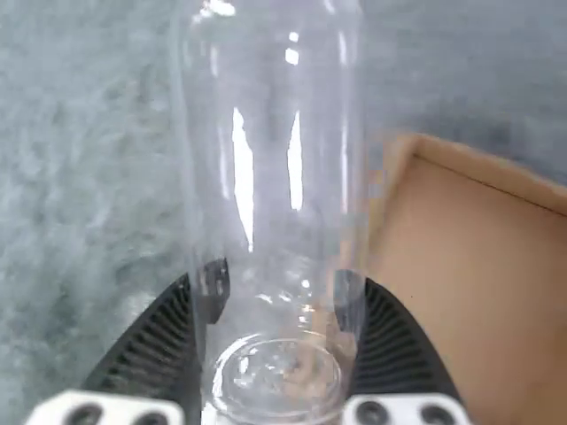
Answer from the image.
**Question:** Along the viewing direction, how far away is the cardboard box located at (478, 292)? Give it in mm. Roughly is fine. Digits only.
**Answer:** 244

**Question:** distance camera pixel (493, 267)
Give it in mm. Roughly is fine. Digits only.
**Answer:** 242

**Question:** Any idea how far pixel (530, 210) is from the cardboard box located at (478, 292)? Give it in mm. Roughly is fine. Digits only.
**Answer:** 58

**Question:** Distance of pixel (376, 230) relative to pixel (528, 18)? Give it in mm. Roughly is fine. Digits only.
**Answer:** 157

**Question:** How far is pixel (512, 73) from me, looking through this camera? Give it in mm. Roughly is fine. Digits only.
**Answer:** 241

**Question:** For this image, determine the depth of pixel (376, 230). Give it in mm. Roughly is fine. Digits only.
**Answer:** 243

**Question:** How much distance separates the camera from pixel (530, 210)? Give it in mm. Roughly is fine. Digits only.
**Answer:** 240

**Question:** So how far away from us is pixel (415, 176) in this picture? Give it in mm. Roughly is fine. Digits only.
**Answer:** 241

